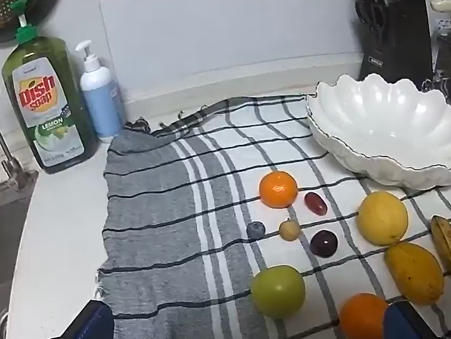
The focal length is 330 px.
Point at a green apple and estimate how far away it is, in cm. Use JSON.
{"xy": [278, 290], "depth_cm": 27.0}
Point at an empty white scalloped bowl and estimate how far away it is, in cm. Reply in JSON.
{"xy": [398, 131], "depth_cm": 50.8}
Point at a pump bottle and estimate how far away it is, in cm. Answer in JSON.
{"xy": [98, 96], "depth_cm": 47.7}
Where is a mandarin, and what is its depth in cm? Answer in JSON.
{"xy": [278, 189], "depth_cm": 37.9}
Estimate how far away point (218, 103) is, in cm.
56.4
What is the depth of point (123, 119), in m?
0.542
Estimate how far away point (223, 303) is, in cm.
30.7
